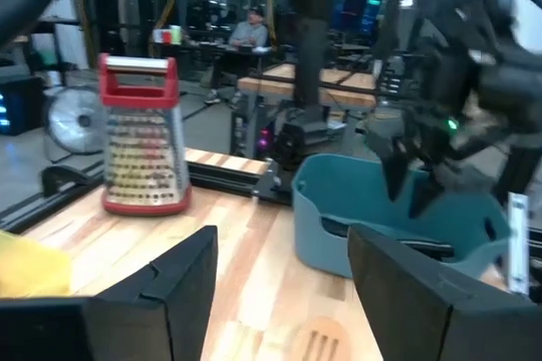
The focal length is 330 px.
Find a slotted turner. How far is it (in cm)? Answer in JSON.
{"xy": [321, 342], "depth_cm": 37.2}
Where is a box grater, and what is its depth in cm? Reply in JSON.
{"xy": [148, 186], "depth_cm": 54.9}
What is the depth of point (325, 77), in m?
1.993
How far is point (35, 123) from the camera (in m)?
3.187
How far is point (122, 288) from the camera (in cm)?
6.4
